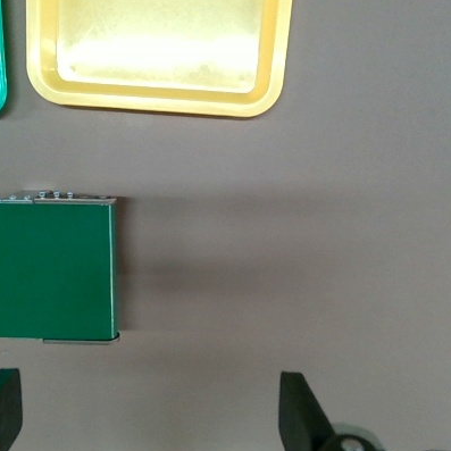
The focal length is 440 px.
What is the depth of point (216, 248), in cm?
52.1
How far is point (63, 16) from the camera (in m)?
0.466
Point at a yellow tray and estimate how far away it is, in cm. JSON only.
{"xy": [174, 30], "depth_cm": 46.7}
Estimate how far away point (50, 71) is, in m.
0.468
